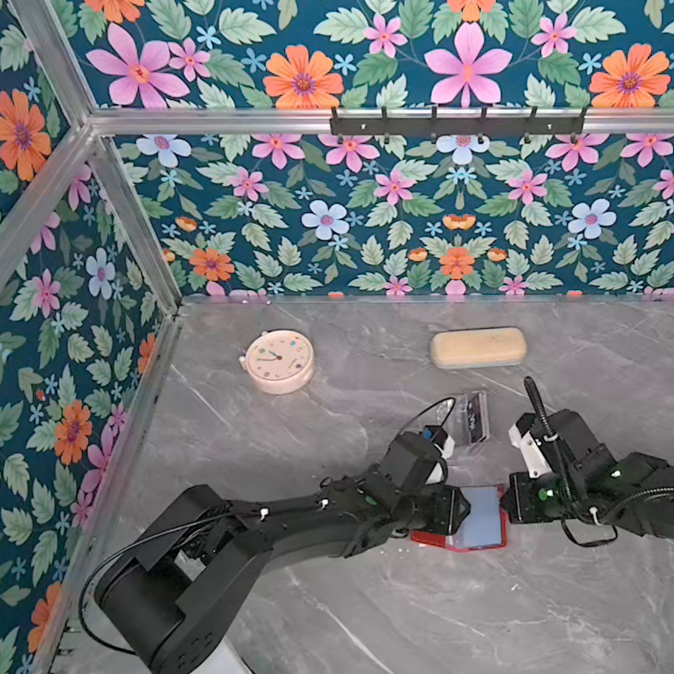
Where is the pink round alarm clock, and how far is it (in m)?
(278, 360), 1.106 m
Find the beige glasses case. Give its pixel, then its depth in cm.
(468, 346), 110.6 cm
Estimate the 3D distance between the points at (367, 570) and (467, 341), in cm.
44.7
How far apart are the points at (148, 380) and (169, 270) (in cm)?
22.9
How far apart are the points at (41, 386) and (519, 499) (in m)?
0.718
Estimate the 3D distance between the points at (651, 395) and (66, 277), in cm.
101.3
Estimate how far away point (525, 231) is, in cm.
114.4
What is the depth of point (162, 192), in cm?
107.2
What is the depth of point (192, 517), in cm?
49.1
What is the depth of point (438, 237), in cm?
115.8
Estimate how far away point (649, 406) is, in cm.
106.9
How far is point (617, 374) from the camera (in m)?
1.114
